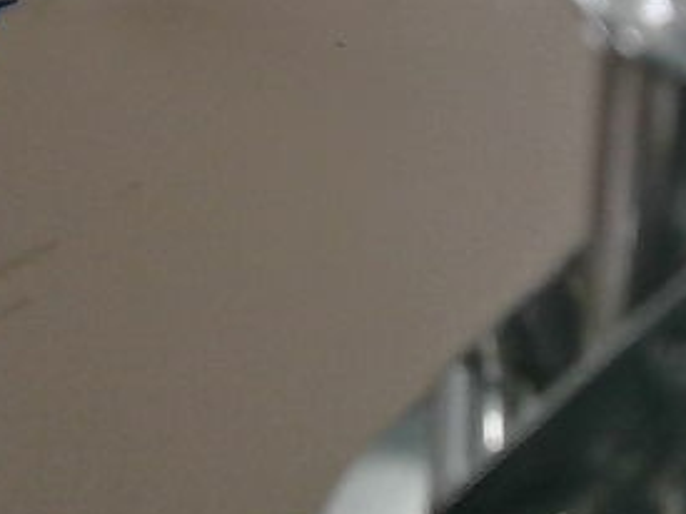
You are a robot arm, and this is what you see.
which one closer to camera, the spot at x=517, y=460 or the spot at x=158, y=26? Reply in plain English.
Measured from the camera, the closer of the spot at x=517, y=460 and the spot at x=158, y=26 is the spot at x=517, y=460.
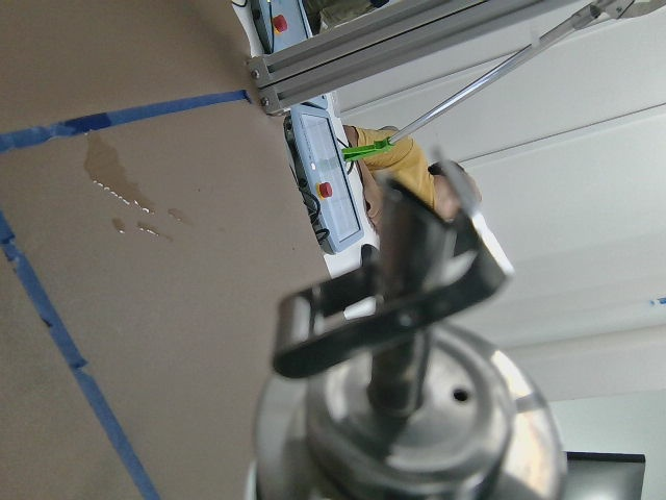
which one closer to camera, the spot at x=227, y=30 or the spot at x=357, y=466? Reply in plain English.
Measured from the camera, the closer of the spot at x=227, y=30 and the spot at x=357, y=466 is the spot at x=357, y=466.
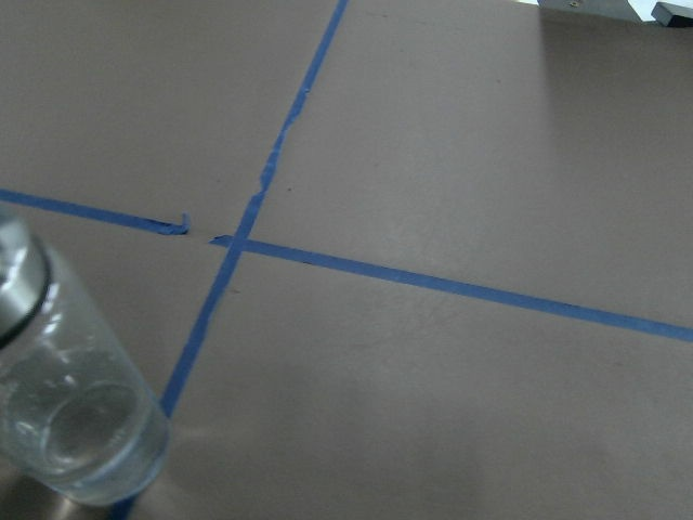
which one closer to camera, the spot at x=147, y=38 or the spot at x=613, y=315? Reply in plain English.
Measured from the camera, the closer of the spot at x=147, y=38 and the spot at x=613, y=315 is the spot at x=613, y=315.
